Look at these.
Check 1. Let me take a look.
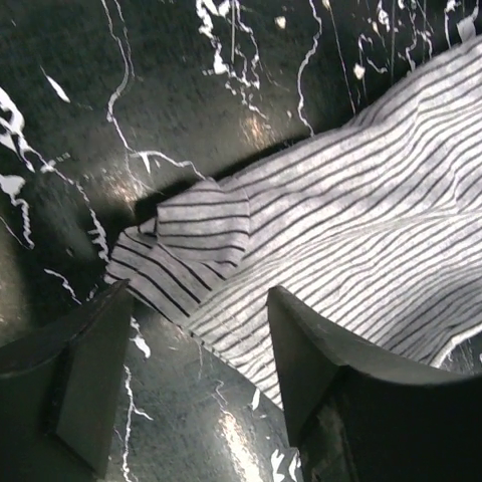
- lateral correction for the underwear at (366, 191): Right.
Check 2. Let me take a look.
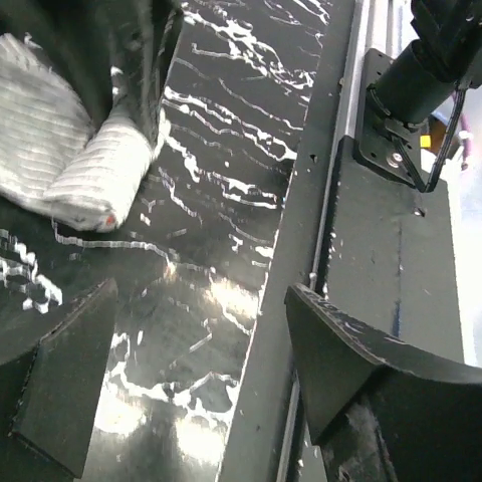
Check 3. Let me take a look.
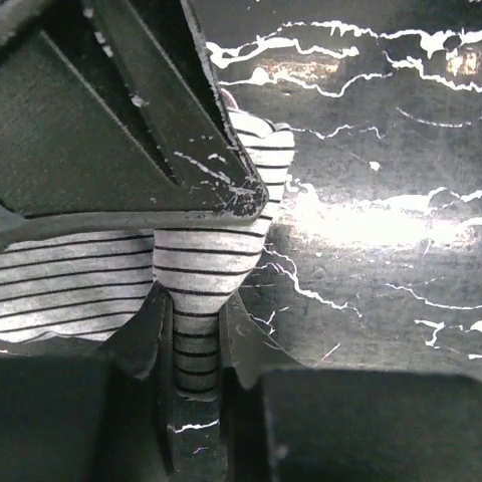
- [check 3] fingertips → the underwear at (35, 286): 7.1 cm.
